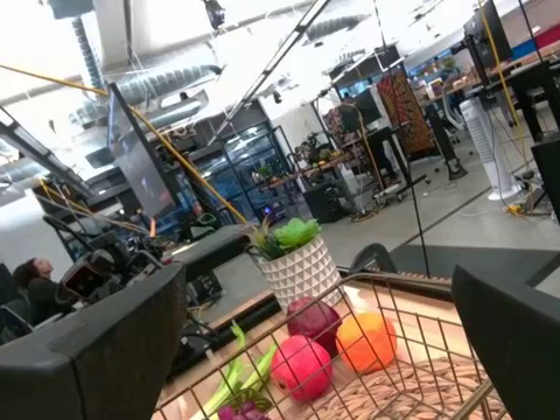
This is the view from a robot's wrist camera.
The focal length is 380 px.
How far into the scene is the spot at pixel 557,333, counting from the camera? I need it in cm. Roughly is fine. around 7 cm
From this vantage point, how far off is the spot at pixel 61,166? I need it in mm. around 4536 mm
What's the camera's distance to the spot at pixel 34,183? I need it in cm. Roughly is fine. around 507 cm
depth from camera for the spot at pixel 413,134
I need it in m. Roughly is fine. around 5.11 m
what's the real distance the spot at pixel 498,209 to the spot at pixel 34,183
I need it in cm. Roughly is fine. around 546 cm
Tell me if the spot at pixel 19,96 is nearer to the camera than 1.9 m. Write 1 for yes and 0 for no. 0
